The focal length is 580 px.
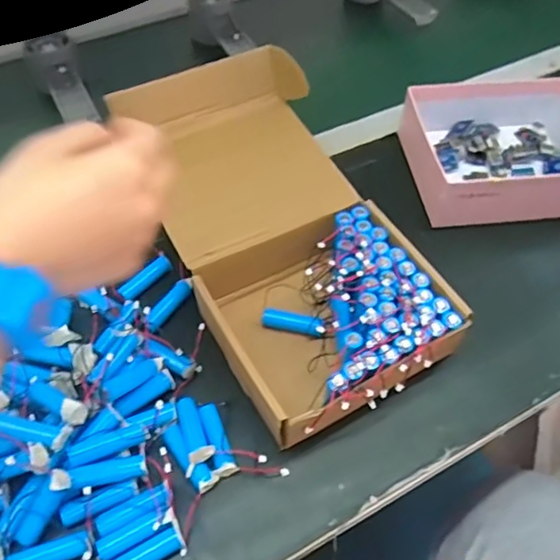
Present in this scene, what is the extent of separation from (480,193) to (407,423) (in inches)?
8.31

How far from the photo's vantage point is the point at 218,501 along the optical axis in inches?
15.56

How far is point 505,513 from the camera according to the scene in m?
0.540

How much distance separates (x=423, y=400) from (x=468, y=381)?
0.147ft

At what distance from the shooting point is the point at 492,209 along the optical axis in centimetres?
51.4

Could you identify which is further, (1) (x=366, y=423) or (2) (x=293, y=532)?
(1) (x=366, y=423)

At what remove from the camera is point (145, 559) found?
0.364 m

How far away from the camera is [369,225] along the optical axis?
472 millimetres

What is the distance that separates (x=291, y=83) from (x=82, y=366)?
0.981 ft

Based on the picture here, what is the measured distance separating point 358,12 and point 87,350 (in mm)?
589

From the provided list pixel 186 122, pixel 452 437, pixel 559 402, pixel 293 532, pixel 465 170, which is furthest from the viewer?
pixel 559 402

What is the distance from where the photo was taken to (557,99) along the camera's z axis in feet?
1.881

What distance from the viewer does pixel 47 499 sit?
0.369 metres

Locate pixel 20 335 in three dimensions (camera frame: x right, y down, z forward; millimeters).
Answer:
(-110, 23, 245)

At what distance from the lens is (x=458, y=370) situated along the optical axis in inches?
19.15

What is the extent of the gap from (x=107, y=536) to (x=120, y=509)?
17 millimetres

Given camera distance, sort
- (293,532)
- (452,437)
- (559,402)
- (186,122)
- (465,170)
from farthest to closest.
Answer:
(559,402), (465,170), (186,122), (452,437), (293,532)

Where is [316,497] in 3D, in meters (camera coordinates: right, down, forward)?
(0.025, 0.148, 0.392)

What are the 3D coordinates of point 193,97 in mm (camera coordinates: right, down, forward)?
(-73, -155, 490)

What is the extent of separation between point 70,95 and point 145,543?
45.3 centimetres

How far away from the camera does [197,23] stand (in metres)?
0.690

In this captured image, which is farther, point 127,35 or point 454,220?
point 127,35

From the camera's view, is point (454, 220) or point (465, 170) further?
point (465, 170)
